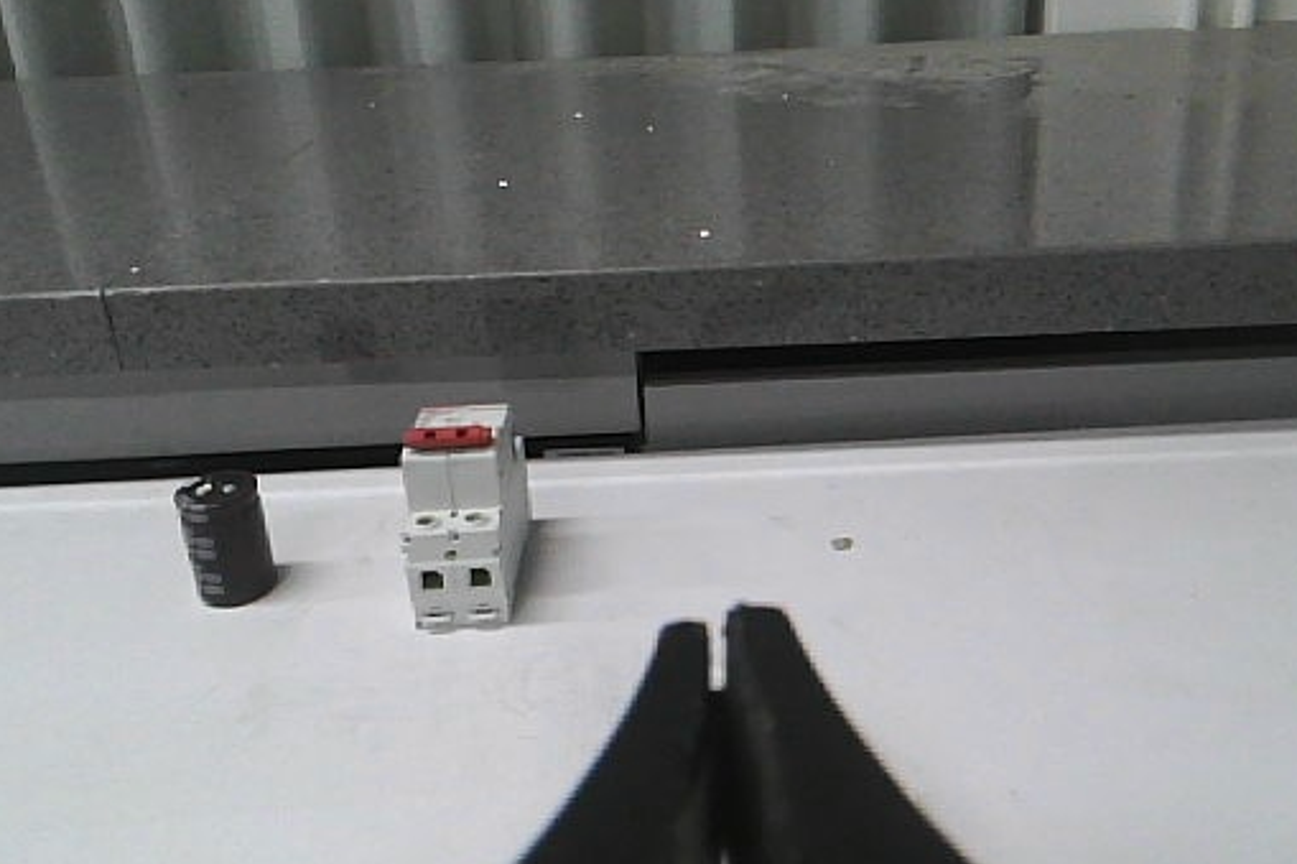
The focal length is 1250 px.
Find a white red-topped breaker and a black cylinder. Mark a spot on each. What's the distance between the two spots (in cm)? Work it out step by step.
White red-topped breaker: at (462, 521), depth ≈ 45.5 cm
Black cylinder: at (225, 541), depth ≈ 47.9 cm
Difference across the image ≈ 9.5 cm
Depth difference = 47.9 - 45.5 = 2.4 cm
Total distance = sqrt(difference across the image^2 + depth difference^2) = sqrt(9.5^2 + 2.4^2) = 9.8 cm
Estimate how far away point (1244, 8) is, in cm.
109.2
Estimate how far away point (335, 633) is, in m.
0.474
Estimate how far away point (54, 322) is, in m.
0.545
